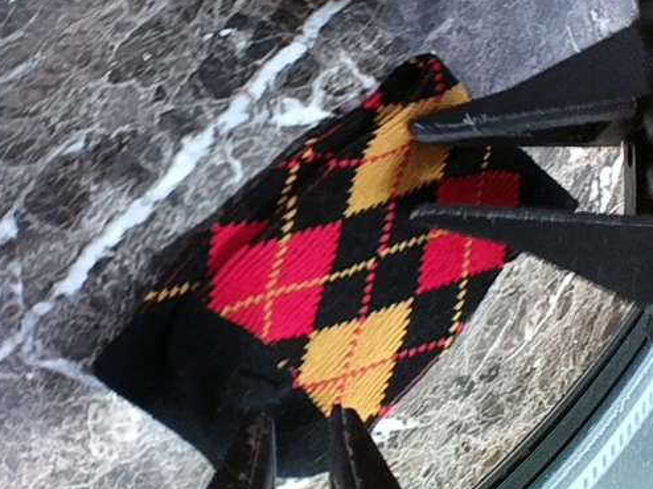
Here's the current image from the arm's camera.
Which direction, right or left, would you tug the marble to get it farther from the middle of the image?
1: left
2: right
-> 1
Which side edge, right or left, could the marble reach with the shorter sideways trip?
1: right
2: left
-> 2
